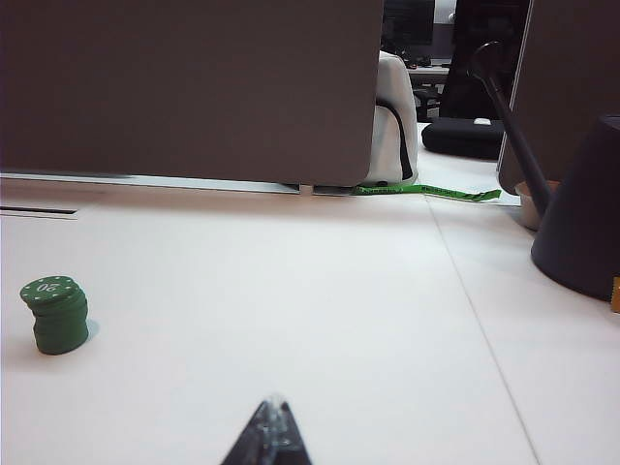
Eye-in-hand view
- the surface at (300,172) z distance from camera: 28 inches
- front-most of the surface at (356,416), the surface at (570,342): the surface at (356,416)
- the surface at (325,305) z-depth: 17 inches
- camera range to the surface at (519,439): 12 inches
